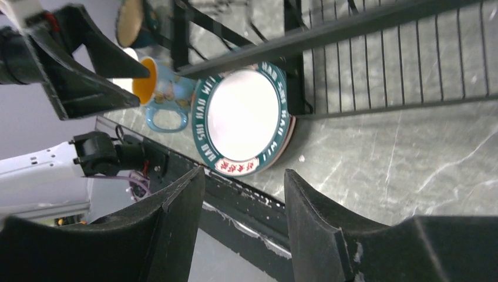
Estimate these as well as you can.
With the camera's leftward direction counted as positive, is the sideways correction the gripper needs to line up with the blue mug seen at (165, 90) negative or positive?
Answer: positive
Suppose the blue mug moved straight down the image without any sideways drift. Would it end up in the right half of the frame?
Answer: no
